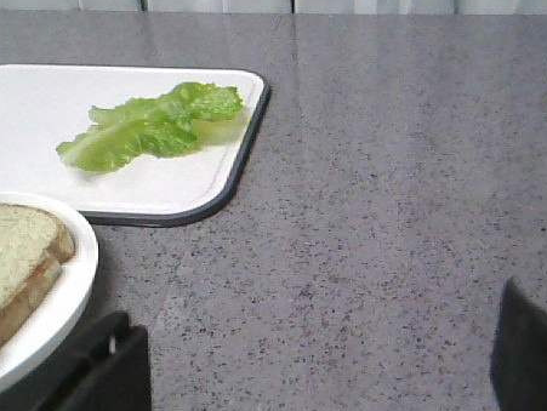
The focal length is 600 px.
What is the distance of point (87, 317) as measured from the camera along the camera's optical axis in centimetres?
35.8

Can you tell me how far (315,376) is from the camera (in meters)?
0.32

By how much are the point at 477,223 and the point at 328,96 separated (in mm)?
216

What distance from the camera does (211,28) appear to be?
0.72m

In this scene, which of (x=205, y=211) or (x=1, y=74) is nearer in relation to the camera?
(x=205, y=211)

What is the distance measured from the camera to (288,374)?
318mm

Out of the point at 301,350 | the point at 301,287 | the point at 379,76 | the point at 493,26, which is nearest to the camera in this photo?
the point at 301,350

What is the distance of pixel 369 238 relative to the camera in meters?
0.40

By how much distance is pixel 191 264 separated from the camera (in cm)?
38.9

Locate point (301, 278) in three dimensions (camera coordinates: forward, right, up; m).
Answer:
(0.373, 0.017, -0.045)

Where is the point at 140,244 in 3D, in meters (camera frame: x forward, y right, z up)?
(0.409, -0.089, -0.026)

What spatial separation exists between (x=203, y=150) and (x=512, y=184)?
0.792ft

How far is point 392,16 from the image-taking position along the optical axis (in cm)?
72.1

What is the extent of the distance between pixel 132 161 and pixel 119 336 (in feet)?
1.28

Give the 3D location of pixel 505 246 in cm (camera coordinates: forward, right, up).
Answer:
(38.3, 15.1, -2.7)

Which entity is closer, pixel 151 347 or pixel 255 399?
pixel 255 399

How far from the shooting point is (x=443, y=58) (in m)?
0.61

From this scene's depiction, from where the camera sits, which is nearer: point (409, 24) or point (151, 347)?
point (151, 347)

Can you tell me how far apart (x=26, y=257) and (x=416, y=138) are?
0.31 metres

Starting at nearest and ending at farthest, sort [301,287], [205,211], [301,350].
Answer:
[301,350] < [301,287] < [205,211]

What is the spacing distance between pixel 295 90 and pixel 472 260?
0.889 feet

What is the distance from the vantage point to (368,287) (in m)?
0.36

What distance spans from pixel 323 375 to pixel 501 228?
0.17m
